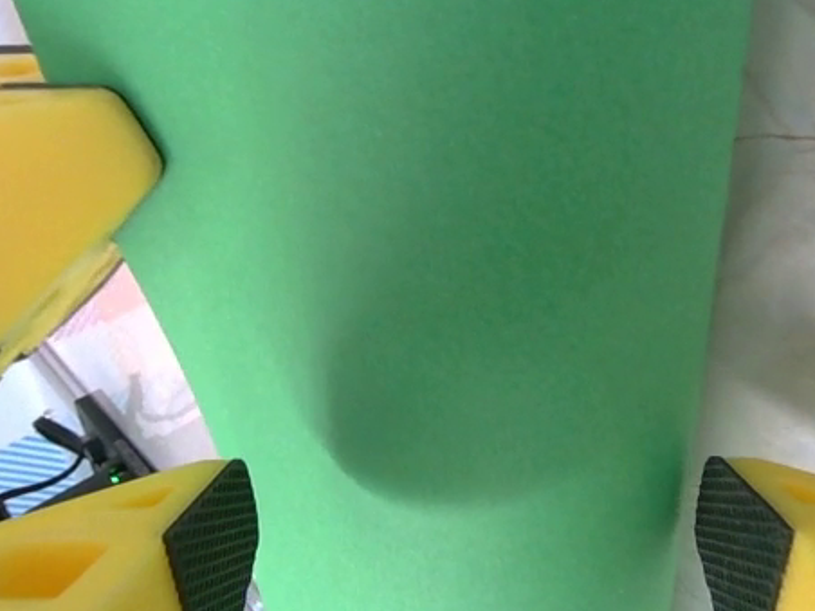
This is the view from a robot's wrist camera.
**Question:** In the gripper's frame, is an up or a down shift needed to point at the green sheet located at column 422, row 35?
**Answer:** up

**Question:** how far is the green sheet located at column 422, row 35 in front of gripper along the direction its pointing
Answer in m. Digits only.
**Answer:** 0.016

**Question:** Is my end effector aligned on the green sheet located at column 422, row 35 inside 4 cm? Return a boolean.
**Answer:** false

